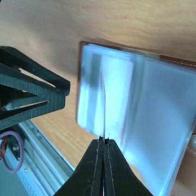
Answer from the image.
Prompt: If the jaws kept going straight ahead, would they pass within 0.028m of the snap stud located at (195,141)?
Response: No.

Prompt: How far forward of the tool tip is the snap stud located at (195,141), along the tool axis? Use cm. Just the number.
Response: 1.4

